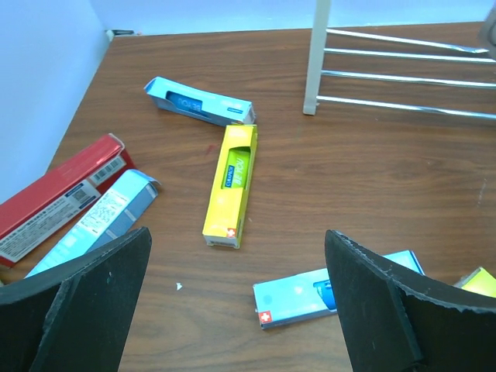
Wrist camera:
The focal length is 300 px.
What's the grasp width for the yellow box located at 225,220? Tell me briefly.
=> The real-world width of the yellow box located at 225,220 is close to 4.4 cm.
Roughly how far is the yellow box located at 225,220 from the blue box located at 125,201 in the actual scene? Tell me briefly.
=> Straight-line distance, the yellow box located at 225,220 to the blue box located at 125,201: 12.3 cm.
